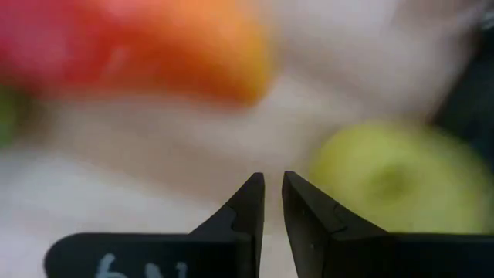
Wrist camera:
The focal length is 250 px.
The side-to-side move that centers the gripper on the green pear @ (397, 170) is 6.8 cm to the right.
The fingertips would draw level with the green pear @ (397, 170) after a forward move of 2.3 cm.
